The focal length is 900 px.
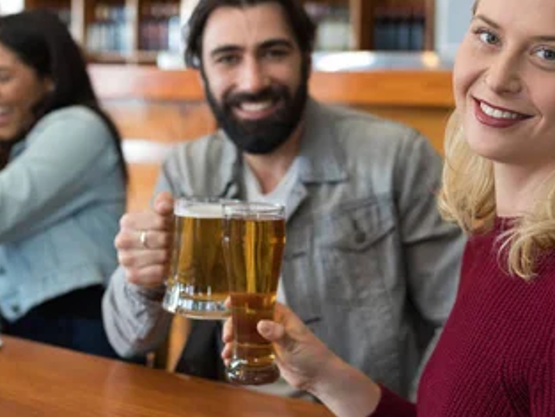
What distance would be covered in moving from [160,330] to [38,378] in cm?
28

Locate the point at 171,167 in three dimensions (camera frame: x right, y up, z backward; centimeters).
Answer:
(-21, 8, -176)

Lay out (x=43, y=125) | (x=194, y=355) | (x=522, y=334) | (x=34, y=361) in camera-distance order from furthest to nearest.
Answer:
1. (x=43, y=125)
2. (x=194, y=355)
3. (x=34, y=361)
4. (x=522, y=334)

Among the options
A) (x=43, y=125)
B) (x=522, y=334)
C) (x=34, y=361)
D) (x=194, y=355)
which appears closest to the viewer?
(x=522, y=334)

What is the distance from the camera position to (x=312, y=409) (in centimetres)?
114

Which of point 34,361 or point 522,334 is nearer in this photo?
point 522,334

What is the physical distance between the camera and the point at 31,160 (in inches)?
71.2

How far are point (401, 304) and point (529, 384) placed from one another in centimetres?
74

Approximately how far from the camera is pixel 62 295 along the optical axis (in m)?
1.85

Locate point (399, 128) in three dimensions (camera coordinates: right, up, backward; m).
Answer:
(0.23, 0.15, -1.72)

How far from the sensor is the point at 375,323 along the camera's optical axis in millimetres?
1605

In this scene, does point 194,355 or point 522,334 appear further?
point 194,355

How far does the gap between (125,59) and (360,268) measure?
5453 mm

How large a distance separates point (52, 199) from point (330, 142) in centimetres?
58

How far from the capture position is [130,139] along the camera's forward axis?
315cm

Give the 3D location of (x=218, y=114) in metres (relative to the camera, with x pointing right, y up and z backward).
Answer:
(-0.11, 0.18, -1.71)

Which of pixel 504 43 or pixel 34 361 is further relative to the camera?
pixel 34 361

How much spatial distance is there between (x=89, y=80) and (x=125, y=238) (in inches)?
35.9

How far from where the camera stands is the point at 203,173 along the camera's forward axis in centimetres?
175

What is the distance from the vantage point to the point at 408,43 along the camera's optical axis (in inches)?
225

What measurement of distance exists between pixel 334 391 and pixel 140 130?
206 centimetres

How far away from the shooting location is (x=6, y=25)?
2.07 m

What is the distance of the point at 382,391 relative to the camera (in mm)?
1248
